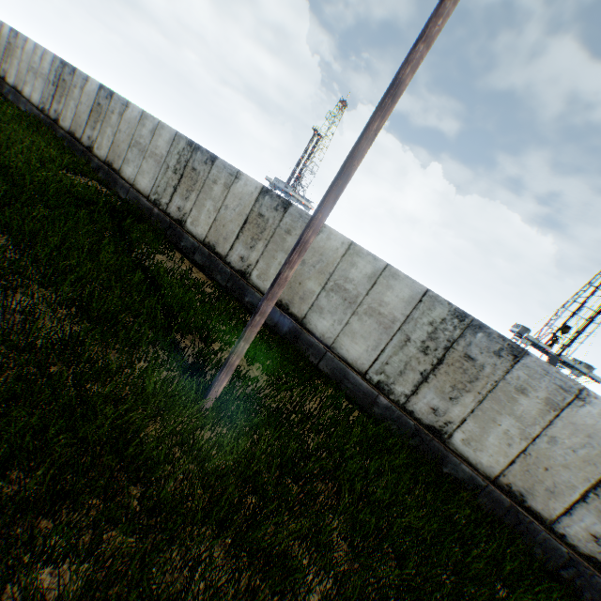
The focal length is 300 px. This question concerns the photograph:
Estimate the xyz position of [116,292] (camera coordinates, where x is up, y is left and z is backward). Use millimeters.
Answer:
(163, 3747, -6133)

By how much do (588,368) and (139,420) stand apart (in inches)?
3031

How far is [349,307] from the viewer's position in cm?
854

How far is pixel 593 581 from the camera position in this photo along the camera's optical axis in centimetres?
614

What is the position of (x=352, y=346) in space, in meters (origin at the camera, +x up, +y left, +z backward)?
(-1.29, -1.47, -8.48)

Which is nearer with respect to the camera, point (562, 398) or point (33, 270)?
point (33, 270)

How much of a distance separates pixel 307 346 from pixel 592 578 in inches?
306

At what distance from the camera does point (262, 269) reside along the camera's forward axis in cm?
987

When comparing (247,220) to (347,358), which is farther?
(247,220)

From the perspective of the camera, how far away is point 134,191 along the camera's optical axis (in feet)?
41.8

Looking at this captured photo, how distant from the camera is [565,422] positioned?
6406 millimetres

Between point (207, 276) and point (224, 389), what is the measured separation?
251 inches

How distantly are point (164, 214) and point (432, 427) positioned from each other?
11764mm

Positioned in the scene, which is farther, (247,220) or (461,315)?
(247,220)

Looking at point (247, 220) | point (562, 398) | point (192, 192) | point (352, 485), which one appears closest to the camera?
point (352, 485)

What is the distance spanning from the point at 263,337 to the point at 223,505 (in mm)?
5153

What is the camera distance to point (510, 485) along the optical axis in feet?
22.4

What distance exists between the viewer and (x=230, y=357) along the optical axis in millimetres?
4895

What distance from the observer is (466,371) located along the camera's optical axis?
7.24m

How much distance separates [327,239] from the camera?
29.1ft

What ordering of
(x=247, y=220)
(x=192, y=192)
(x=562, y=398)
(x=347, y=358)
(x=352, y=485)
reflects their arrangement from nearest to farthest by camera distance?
(x=352, y=485) < (x=562, y=398) < (x=347, y=358) < (x=247, y=220) < (x=192, y=192)

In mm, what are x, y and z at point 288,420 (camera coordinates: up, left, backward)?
(-2476, 243, -6215)

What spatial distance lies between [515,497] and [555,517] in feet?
2.47
